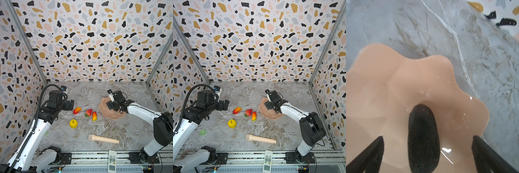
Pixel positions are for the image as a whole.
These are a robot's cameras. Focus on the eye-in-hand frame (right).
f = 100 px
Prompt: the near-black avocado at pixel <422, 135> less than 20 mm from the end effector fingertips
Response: no

